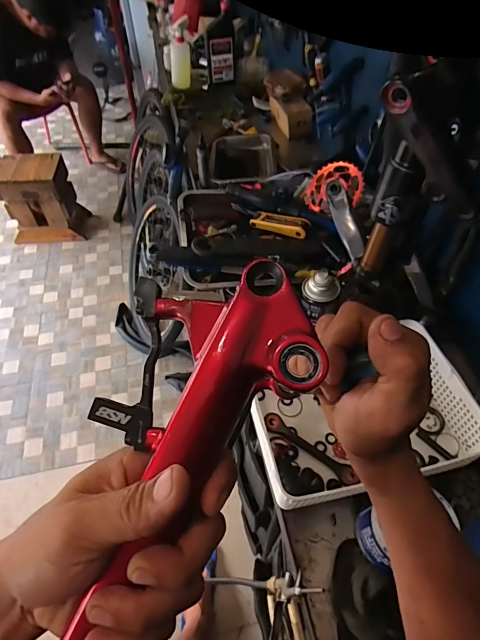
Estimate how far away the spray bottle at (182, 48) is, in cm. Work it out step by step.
Edges: (180, 17), (183, 90)
Actual size ~ 27.5 cm
Apparent size = sqrt((183 - 180)**2 + (90 - 17)**2) = 73 px
Focal length ~ 390 px
Depth = focal length * actual size / apparent size = 390 * 27.5 / 73 = 146.9 cm
